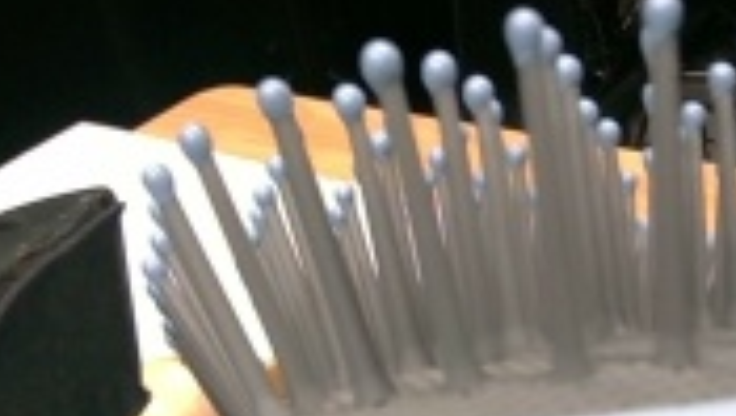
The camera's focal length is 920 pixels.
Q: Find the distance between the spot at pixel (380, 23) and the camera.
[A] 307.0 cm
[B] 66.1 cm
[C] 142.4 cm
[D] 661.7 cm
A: [C]
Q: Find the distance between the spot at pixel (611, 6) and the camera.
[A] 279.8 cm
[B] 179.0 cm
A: [B]
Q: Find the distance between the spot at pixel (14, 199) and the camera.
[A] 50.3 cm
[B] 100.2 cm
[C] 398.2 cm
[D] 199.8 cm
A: [A]
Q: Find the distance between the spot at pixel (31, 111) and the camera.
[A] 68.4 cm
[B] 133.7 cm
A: [B]
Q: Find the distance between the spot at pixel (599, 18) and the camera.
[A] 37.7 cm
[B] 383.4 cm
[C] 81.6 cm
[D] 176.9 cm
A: [D]
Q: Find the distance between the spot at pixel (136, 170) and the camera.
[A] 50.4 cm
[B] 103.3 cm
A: [A]
